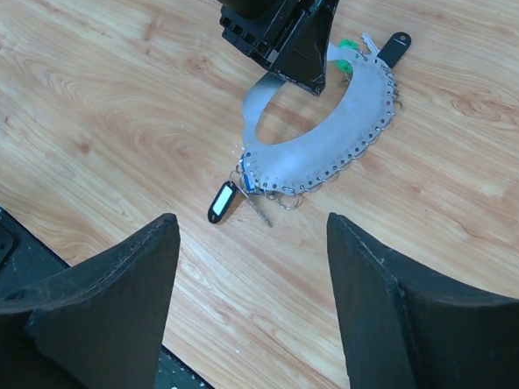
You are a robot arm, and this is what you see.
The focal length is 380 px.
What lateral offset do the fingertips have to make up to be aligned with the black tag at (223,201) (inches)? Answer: 1.0 in left
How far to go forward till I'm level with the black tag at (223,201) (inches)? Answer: 5.7 in
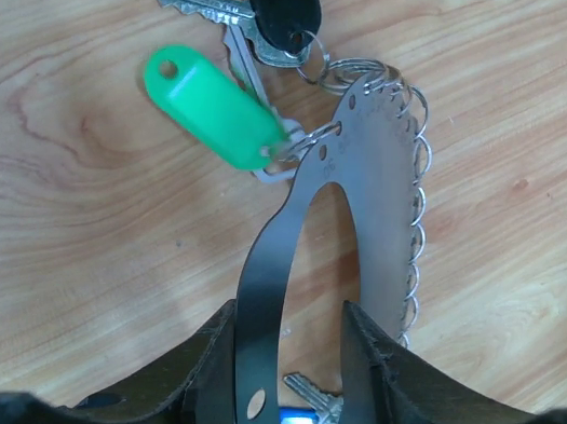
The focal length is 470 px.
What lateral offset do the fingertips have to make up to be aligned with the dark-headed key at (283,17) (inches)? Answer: 0.1 in left
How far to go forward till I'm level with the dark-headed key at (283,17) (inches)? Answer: 2.9 in
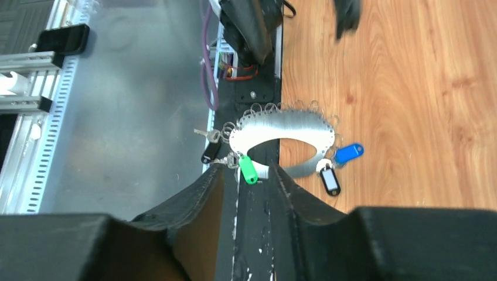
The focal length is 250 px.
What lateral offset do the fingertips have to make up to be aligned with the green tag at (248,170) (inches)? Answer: 0.4 in right
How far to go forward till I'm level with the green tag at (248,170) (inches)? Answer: 5.7 in
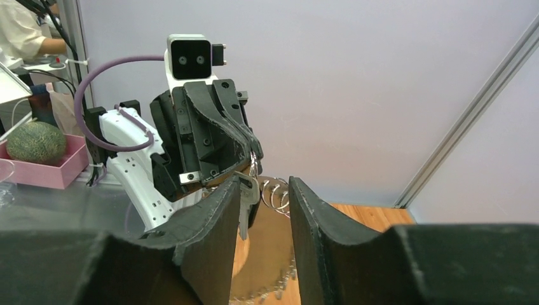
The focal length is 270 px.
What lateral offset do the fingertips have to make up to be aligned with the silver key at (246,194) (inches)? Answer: 0.3 in left
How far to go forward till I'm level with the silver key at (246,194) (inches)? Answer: 0.5 in
